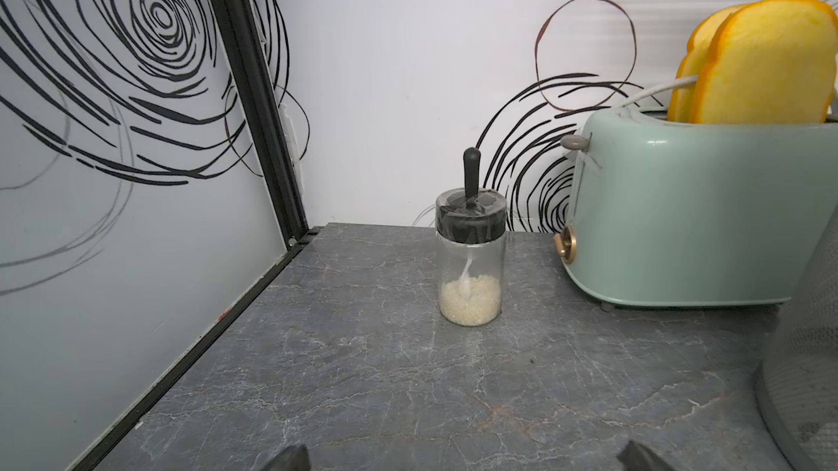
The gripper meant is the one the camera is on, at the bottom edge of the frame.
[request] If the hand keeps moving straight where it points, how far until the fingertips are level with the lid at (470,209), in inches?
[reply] 8.0 in.
